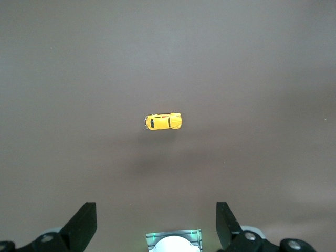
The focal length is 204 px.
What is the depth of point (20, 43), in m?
0.567
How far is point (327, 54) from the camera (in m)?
0.589
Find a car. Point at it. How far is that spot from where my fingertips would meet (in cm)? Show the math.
Where the fingertips would meet: at (156, 205), depth ≈ 16.4 cm
Car: at (163, 121), depth ≈ 58.9 cm
Ahead = object depth − fingertip depth = 58.9 − 16.4 = 42.5 cm
Right of the fingertips ≈ -0.7 cm
Down from the fingertips ≈ -8.3 cm
Distance = √(ahead² + right² + down²) = √(42.5² + (-0.7)² + (-8.3)²) = 43.3 cm
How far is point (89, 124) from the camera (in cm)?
62.1
